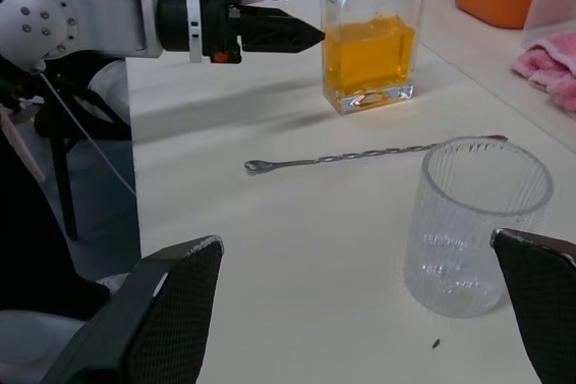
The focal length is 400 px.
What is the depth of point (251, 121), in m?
0.41
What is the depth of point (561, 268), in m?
0.07
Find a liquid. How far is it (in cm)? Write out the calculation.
Location: (366, 56)
Edges: (324, 66), (412, 45)
Apparent span = √((412 − 324)² + (66 − 45)²) = 90 px
Real span ≈ 9.1 cm
Depth = focal length × real span / apparent span = 400 × 9.1 / 90 = 40.4 cm
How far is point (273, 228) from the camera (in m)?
0.31
